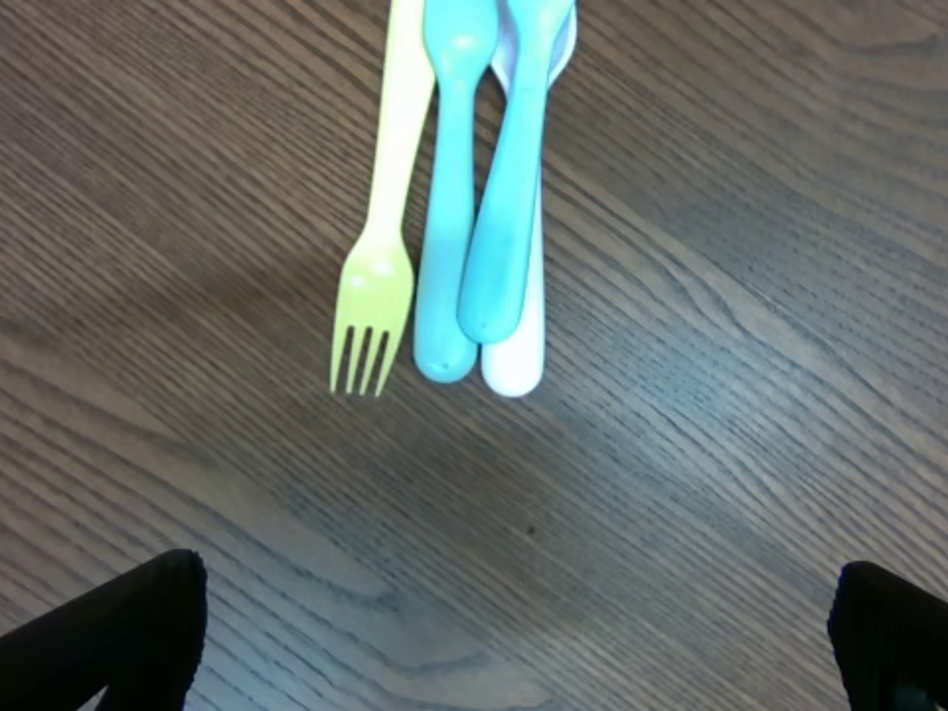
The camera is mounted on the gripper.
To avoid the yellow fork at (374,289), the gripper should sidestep right.
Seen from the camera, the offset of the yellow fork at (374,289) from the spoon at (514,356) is 4.9 centimetres left, 2.3 centimetres up and 0.0 centimetres back.
